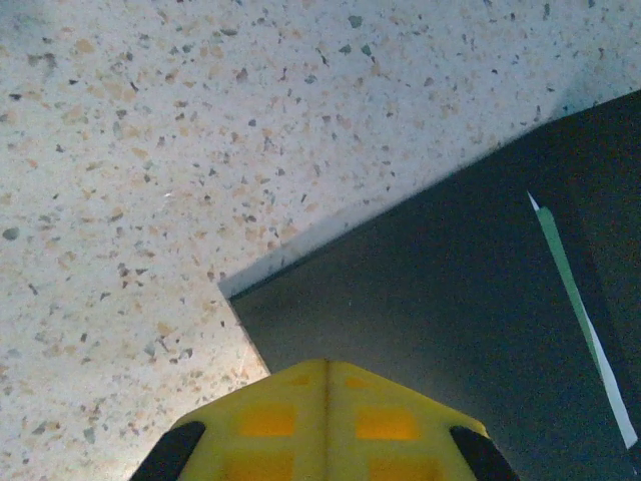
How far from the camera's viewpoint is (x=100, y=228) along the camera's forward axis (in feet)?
0.334

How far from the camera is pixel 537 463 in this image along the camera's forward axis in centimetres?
15.0

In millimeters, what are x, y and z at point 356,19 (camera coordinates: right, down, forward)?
(11, -66, 115)

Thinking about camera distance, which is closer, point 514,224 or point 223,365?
point 223,365

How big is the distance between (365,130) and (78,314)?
0.096 m

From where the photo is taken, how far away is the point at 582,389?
0.501 ft

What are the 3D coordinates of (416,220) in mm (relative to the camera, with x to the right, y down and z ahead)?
(31, -6, 126)

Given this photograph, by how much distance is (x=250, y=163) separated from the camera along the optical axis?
0.364 ft

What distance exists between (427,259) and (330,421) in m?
0.076

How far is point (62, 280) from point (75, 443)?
0.045m

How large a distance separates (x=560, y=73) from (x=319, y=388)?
138mm

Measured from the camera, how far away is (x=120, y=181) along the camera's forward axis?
0.102 m

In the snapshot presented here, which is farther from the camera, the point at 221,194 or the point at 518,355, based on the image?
the point at 518,355

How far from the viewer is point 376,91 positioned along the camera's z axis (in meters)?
0.119

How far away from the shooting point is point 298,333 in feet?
0.391

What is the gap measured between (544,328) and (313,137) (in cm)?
11.0

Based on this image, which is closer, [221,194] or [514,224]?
[221,194]

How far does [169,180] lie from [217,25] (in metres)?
0.044

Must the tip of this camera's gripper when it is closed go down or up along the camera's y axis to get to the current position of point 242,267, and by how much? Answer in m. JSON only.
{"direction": "up", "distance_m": 0.026}

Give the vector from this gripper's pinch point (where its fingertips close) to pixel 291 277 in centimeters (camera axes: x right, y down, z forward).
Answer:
(-1.0, -2.3, 2.4)

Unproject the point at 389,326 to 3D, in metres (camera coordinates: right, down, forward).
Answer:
(0.022, 0.028, 0.127)

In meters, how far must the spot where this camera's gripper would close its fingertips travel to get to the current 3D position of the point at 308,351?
0.028

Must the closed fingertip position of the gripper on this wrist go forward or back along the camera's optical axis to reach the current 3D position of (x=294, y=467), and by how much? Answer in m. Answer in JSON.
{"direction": "back", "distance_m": 0.038}

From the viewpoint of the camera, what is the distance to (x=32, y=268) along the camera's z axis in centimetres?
9.8

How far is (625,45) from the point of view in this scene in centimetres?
14.5
